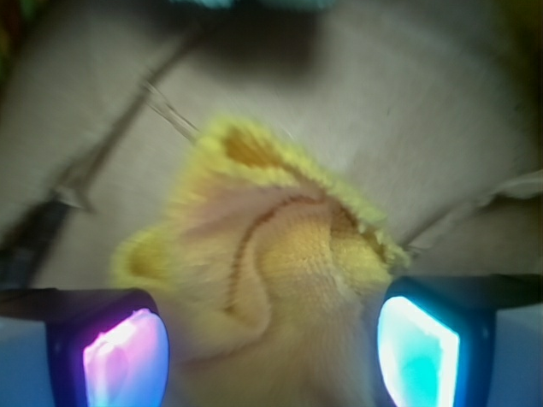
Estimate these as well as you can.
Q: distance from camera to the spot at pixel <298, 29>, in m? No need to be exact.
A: 0.10 m
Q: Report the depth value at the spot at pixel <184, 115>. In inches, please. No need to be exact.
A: 4 in
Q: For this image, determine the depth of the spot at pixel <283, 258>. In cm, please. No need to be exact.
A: 9 cm
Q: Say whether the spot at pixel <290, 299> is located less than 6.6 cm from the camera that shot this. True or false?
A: False
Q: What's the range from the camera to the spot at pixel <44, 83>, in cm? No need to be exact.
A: 10 cm
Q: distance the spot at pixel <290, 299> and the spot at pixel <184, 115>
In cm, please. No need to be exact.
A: 7 cm
